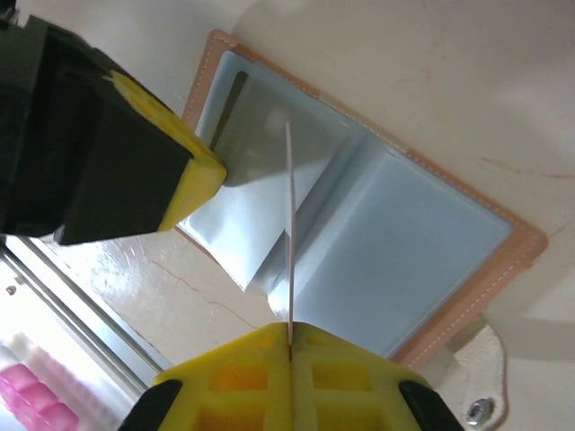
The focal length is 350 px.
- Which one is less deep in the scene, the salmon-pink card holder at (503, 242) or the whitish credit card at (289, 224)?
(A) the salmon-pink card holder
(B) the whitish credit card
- A
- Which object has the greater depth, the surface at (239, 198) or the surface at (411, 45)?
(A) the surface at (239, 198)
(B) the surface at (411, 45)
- A
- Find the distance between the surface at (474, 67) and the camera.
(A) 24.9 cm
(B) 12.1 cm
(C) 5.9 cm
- B
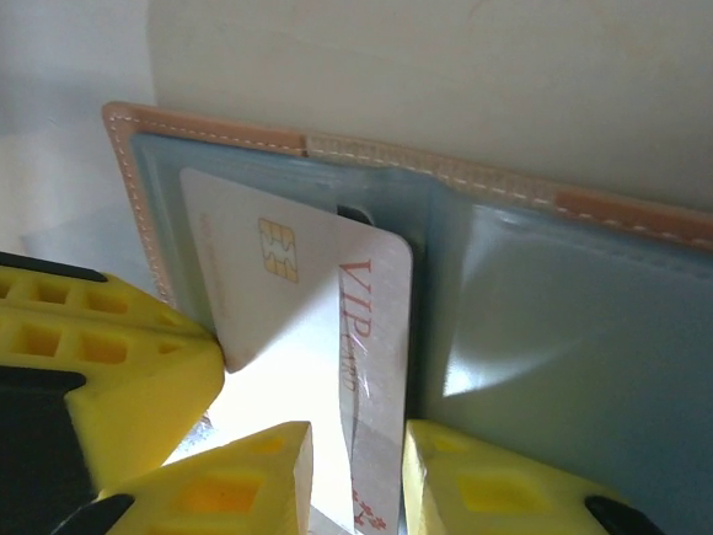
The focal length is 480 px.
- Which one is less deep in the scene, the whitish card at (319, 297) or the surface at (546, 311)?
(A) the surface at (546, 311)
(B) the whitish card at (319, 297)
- A
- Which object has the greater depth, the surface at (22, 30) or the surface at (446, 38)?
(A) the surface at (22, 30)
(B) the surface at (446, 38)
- A
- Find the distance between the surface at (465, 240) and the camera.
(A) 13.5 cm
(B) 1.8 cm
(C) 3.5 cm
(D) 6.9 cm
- D
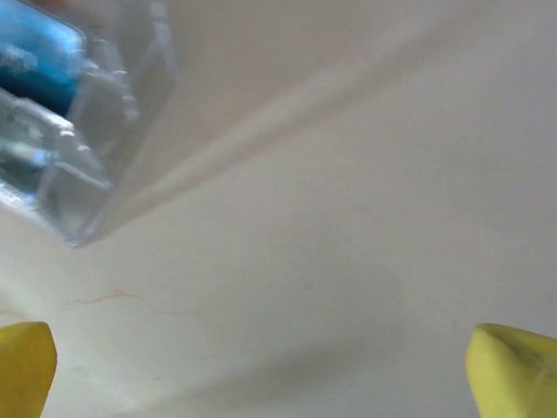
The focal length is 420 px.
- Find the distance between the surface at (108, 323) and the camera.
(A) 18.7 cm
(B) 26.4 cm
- A
